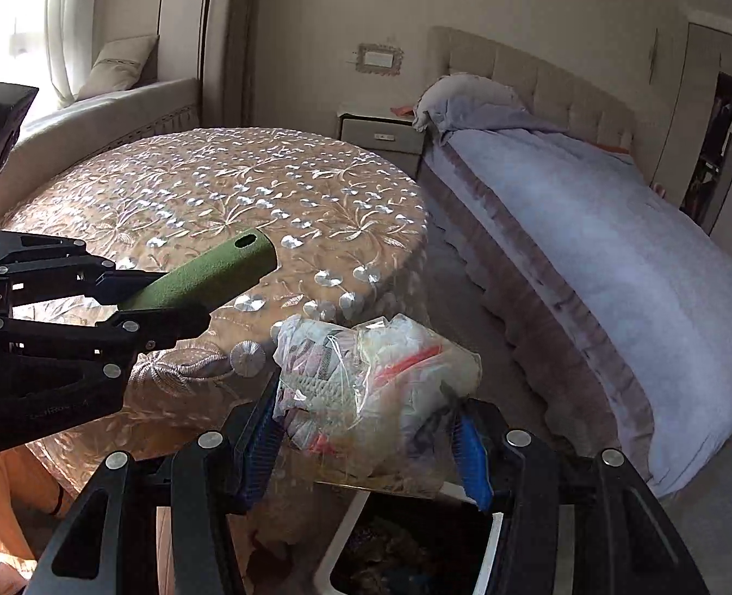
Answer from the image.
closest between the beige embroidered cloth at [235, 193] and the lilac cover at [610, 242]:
The beige embroidered cloth.
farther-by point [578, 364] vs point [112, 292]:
54.2 cm.
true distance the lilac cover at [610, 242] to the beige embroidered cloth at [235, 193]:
77.3 cm.
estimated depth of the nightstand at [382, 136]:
158.3 cm.
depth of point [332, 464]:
8.5 cm.
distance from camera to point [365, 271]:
30.2 cm.
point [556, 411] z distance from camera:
74.0 cm.
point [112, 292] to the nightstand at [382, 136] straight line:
168.4 cm.
